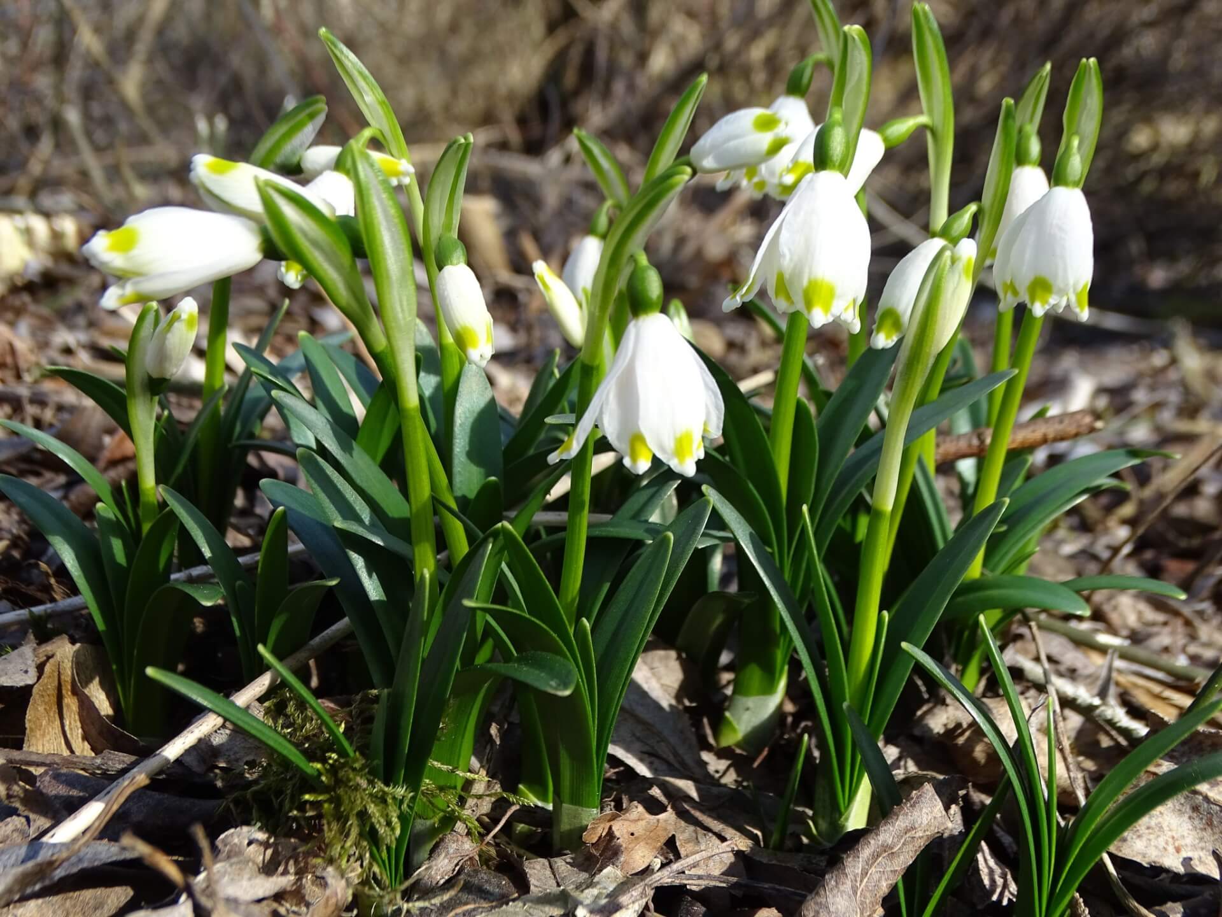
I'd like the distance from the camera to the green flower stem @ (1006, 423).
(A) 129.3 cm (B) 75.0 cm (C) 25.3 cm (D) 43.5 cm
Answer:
C
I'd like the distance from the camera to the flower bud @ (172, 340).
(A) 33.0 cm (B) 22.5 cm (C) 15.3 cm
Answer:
B
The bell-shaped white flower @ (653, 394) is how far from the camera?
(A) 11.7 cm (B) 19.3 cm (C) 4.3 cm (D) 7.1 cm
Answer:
B
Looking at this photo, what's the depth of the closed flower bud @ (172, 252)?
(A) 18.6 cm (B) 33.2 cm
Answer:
A
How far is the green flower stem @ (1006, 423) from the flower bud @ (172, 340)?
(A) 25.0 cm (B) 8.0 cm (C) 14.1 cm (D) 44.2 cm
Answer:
C
